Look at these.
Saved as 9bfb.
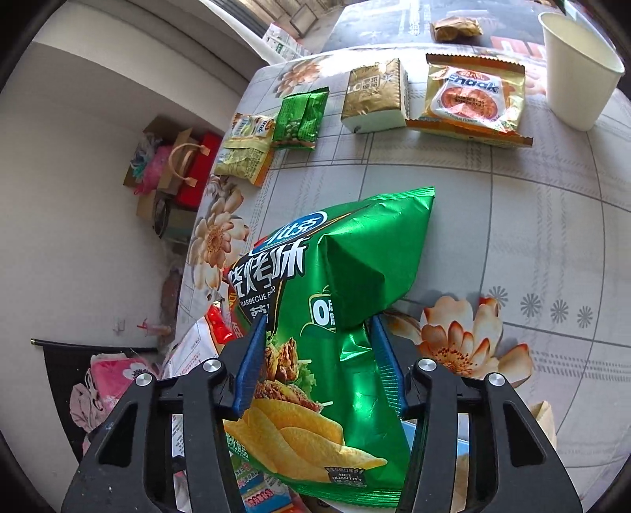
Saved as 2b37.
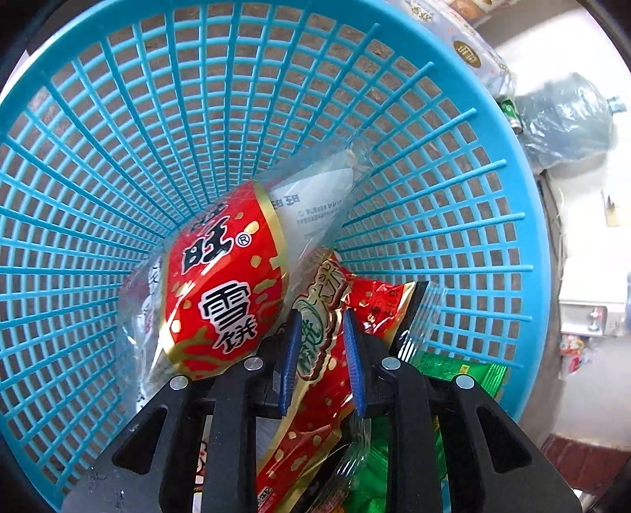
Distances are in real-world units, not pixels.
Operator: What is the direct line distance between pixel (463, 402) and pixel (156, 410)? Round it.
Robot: 9 centimetres
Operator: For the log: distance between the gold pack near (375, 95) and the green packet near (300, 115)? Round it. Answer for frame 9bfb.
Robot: 7 centimetres
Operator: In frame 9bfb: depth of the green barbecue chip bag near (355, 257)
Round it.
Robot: 11 centimetres
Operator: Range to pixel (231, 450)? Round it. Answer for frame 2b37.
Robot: 4 centimetres
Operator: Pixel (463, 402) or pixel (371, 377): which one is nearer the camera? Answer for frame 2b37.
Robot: pixel (463, 402)
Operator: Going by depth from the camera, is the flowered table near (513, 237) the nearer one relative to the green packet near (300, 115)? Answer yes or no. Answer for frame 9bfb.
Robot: yes
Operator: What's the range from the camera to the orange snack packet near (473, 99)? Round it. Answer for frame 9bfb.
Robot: 11 centimetres
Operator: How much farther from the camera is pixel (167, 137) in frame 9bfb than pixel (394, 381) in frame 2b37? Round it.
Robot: 86 centimetres
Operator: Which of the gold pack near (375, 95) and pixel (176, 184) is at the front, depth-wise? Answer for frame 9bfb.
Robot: the gold pack near (375, 95)
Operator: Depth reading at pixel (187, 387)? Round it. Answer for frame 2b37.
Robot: 6 centimetres
